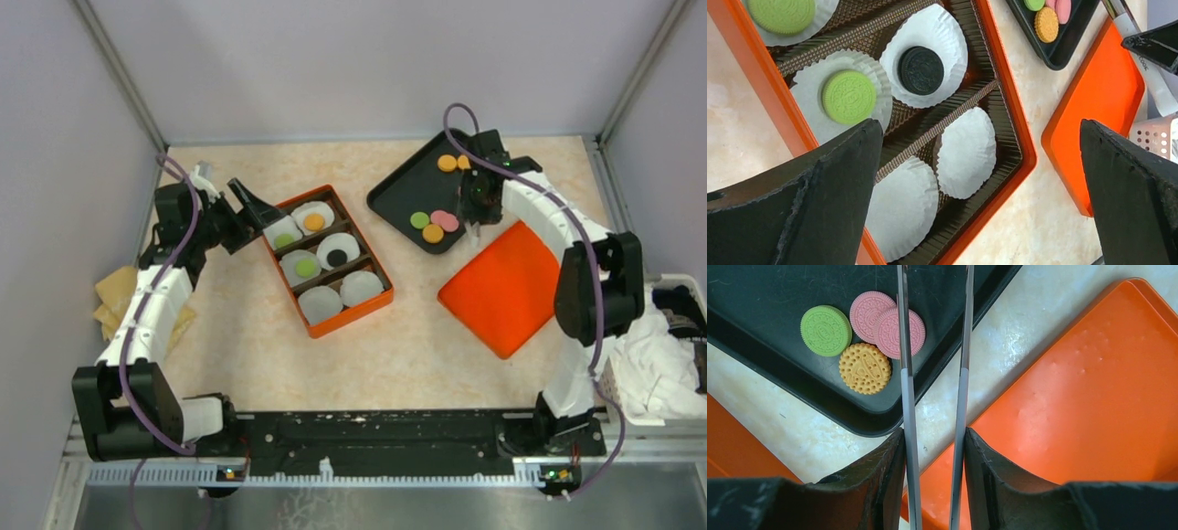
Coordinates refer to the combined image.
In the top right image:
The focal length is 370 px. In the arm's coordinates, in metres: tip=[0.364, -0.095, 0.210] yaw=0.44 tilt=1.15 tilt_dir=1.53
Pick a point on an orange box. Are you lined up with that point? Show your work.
Orange box: pixel (722, 2)
Where the gripper would land if lowered vertically: (803, 117)
Offset right in the picture ≈ -0.063 m
Offset up in the picture ≈ 0.066 m
Picture right, in the arm's axes = (cos(yaw), sin(yaw)) = (cos(0.44), sin(0.44)) = (0.905, 0.426)
Picture up, in the arm's axes = (-sin(yaw), cos(yaw)) = (-0.426, 0.905)
Move = offset right × picture right + offset up × picture up = -0.063 × (0.905, 0.426) + 0.066 × (-0.426, 0.905) = (-0.085, 0.033) m
Target = tip + move = (0.364, -0.095) + (-0.085, 0.033) = (0.279, -0.062) m
Length of the move = √((-0.085)² + 0.033²) = 0.091 m
Lined up (within 0.02 m)? 0.091 ≥ 0.02, so no
